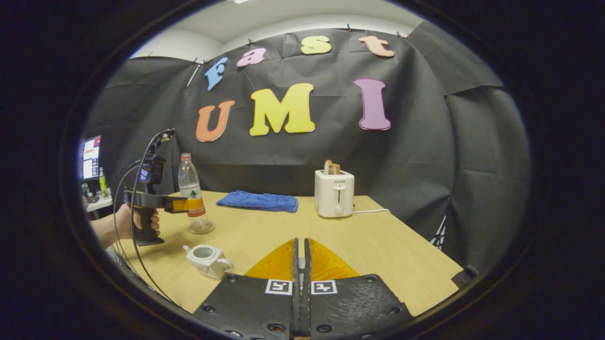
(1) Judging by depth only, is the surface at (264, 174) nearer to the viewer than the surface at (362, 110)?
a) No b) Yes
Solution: a
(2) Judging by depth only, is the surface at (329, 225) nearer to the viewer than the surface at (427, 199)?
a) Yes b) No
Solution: a
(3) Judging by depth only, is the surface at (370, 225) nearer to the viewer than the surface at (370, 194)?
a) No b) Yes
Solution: b
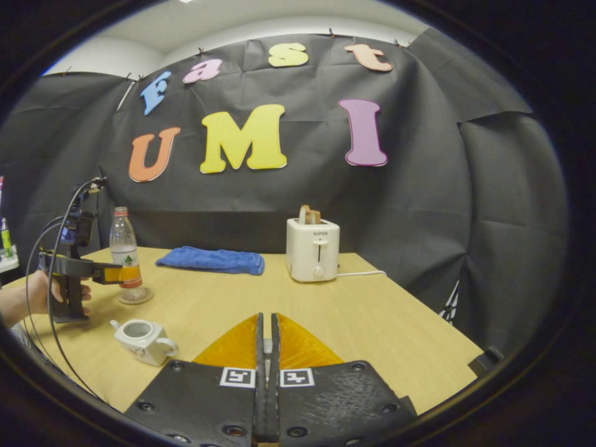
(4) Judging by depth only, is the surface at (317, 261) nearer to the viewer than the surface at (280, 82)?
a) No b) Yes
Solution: b
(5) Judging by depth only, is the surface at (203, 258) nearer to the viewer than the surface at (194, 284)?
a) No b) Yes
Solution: a
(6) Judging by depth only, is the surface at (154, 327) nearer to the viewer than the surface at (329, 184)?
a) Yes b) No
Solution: a
